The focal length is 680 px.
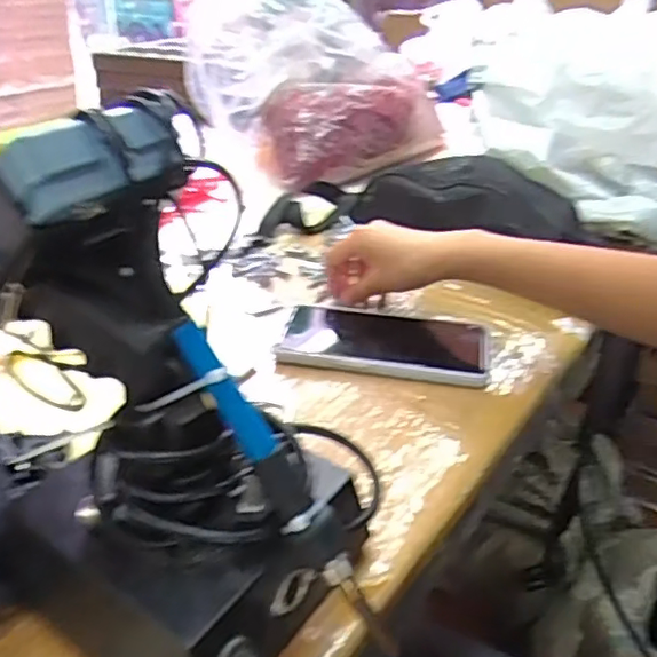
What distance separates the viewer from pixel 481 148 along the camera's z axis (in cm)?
81.4

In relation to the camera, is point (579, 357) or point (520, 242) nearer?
point (520, 242)

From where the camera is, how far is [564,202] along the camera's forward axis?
712mm

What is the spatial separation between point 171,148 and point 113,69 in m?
1.697

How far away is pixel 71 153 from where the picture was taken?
0.793 ft

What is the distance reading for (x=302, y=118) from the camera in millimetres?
858

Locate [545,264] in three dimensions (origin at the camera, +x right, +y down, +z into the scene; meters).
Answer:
(0.156, -0.046, 0.497)

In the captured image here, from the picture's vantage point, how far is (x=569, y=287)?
0.494 m

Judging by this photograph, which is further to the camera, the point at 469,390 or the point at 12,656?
the point at 469,390

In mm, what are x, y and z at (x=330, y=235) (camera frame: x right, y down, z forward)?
(1, -102, 733)

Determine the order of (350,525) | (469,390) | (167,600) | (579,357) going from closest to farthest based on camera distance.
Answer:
(167,600), (350,525), (469,390), (579,357)

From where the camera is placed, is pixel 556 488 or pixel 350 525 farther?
pixel 556 488

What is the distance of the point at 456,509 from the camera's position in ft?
1.340

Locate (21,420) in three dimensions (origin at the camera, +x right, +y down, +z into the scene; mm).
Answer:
(-198, 59, 428)

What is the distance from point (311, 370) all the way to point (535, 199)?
323mm

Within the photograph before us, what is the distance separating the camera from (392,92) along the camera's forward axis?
0.873 meters

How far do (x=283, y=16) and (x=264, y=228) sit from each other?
38.3cm

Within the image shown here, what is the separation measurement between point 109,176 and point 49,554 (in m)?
0.170

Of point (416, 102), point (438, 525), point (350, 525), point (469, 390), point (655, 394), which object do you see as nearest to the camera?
point (350, 525)

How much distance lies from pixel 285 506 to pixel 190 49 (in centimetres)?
80.5

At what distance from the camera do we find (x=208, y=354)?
289 mm

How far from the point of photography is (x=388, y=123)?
87.7 centimetres

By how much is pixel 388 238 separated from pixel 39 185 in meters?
0.343
